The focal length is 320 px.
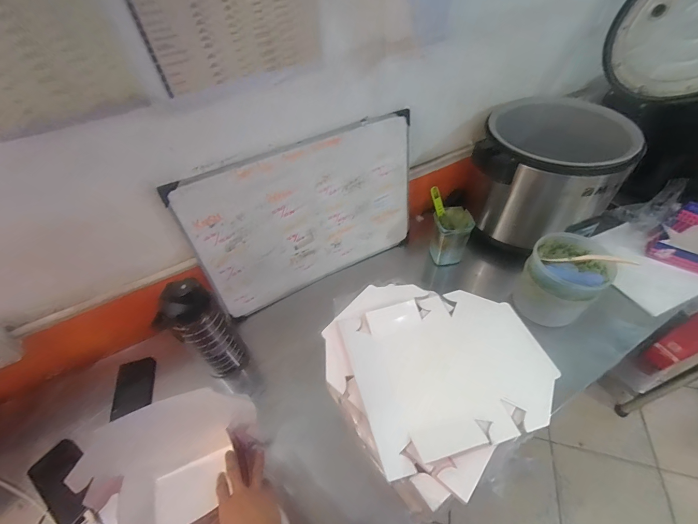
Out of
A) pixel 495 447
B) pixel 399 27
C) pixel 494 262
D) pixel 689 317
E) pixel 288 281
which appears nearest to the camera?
pixel 495 447

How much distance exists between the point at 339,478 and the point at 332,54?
2.730 feet

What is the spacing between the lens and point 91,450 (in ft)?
1.57

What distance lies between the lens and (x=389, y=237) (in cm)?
98.1

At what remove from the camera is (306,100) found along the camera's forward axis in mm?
665

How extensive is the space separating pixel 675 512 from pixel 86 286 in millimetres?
2041

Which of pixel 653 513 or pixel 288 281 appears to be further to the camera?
pixel 653 513

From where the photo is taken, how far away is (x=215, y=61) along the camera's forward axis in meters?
0.54

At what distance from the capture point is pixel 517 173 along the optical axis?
86.6 cm

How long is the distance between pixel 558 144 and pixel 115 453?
123.4cm

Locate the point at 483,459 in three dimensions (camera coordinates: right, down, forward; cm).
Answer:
(20.6, 30.2, 49.3)

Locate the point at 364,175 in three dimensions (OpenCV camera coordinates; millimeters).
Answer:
(41, -221, 827)

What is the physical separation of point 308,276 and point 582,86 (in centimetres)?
104.0

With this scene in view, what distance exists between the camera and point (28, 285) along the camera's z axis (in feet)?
1.82

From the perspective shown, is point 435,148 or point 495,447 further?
point 435,148

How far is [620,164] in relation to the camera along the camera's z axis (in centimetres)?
74.8

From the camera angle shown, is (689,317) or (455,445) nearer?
(455,445)

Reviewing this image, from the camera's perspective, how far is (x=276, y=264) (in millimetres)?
839

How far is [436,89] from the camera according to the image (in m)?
0.82

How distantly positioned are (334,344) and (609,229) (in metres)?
1.00

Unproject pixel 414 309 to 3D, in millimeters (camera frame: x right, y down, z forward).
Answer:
(138, 100, 678)

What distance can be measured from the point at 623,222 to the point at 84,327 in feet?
4.98

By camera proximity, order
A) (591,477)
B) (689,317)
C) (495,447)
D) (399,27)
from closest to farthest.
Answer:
(495,447), (399,27), (591,477), (689,317)
